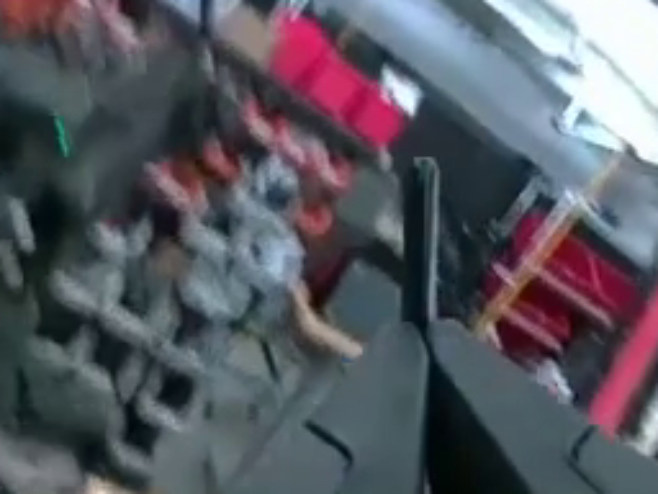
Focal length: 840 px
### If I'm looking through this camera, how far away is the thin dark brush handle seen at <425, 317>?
0.4 feet.

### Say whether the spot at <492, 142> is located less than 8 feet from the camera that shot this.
No.

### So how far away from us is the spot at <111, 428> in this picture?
0.9 feet.

